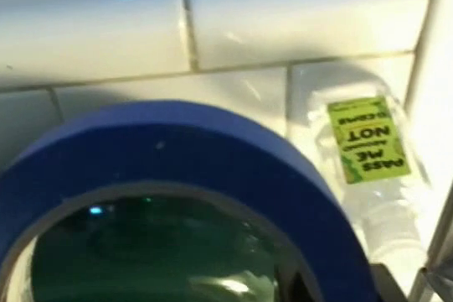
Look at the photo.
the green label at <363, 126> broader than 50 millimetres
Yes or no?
no

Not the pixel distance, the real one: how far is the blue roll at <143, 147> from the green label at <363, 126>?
roughly 185 millimetres

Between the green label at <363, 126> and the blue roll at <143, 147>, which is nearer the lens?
the blue roll

